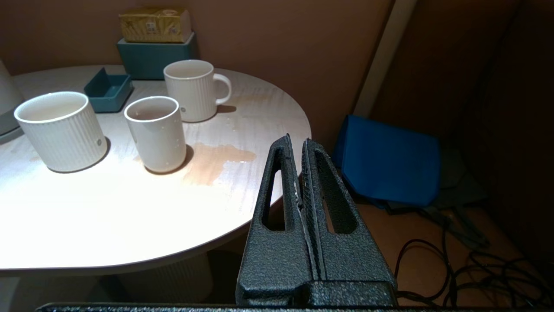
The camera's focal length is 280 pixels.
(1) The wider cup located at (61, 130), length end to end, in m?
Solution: 0.132
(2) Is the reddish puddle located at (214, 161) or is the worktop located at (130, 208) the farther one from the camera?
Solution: reddish puddle
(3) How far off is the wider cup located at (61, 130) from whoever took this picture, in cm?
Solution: 39.2
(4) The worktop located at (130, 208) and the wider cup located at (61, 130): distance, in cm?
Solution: 15.0
